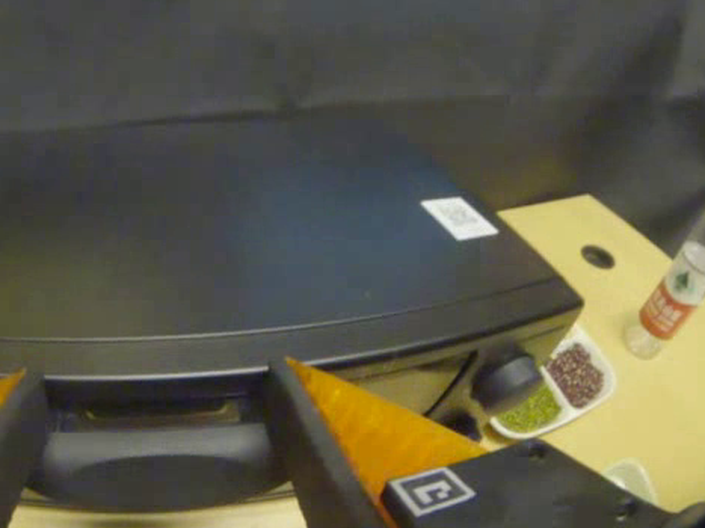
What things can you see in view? I can see a black oven-like appliance with a white code sticker, a divided white dish of beans, a clear labelled bottle and my gripper's fingers.
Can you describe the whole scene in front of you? A black appliance that looks like a small oven, with a knob and a handle on its front, sits against a dark backdrop. To its right, a pale yellow surface holds a white divided dish of green and dark reddish beans and a clear bottle with a red and white label. My gripper's black and orange fingers reach in from the bottom of the view.
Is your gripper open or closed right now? It looks open.
Depth of the electric oven at <201, 263> from the viewer? 0.197 m
Which one is farther, camera-wise: point <210, 160> or point <249, 239>? point <210, 160>
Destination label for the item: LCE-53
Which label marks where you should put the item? The item should go to LCE-53.
Give me the range from the camera to point <36, 383>. 0.123 m
What distance separates point <535, 240> from the camera? 0.630 m
